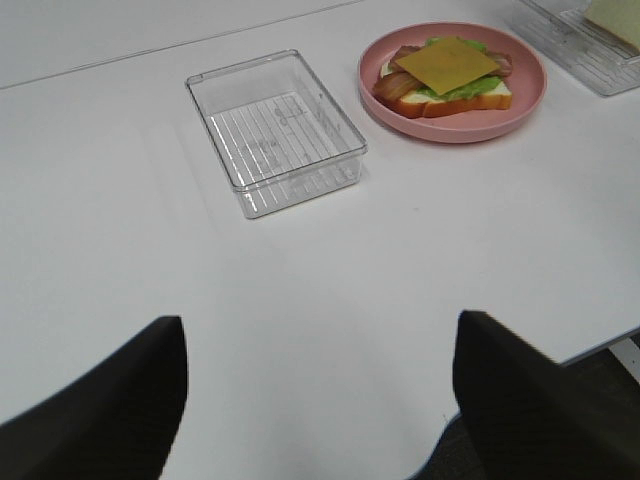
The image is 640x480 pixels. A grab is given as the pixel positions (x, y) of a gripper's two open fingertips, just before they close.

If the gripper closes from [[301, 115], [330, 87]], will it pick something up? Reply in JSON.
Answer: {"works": true}

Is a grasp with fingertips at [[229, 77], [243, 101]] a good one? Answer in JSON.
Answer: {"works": true}

